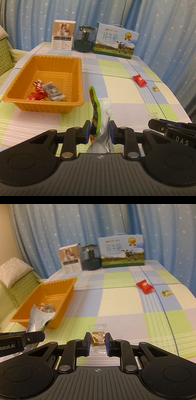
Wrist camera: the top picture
The camera sees the snack pouch near x=102, y=120 at a depth of 13.6 centimetres.
As for pixel x=145, y=14 and pixel x=129, y=86, the farther away is pixel x=145, y=14.
Between pixel x=13, y=42 and pixel x=80, y=85, the more distant from the lens is pixel x=13, y=42.
The z-distance from the camera to pixel x=9, y=93 is 22.6 centimetres.
The distance between the lens and pixel x=151, y=18 is 67.7 centimetres.
Along the camera's viewing axis, pixel x=26, y=36 is 94.3 centimetres out.
